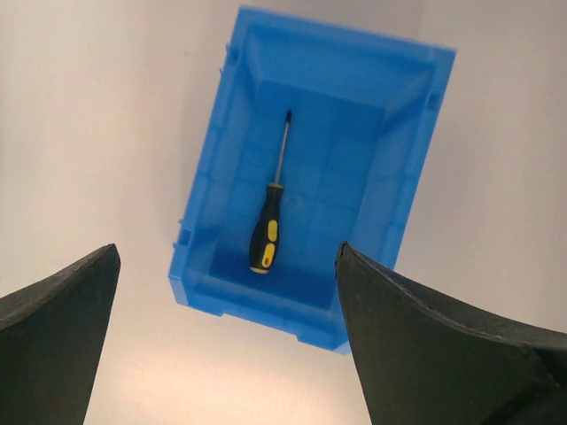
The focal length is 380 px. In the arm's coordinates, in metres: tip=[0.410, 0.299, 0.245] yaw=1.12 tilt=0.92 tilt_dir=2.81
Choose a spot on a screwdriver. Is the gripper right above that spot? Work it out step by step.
Screwdriver: pixel (264, 241)
Spot straight below the gripper: (262, 233)
Gap right in the image ≈ 0.002 m
Gap up in the image ≈ -0.007 m
Image right, in the arm's axes = (cos(yaw), sin(yaw)) = (cos(1.12), sin(1.12)) = (0.436, 0.900)
Image up, in the arm's axes = (-sin(yaw), cos(yaw)) = (-0.900, 0.436)
Move = gap right × image right + gap up × image up = 0.002 × (0.436, 0.900) + (-0.007) × (-0.900, 0.436) = (0.007, -0.001) m
Goal = tip + move = (0.410, 0.299) + (0.007, -0.001) = (0.417, 0.298) m
Length of the move = √(0.007² + (-0.001)²) = 0.007 m
Lined up (within 0.02 m)? 0.007 < 0.02, so yes
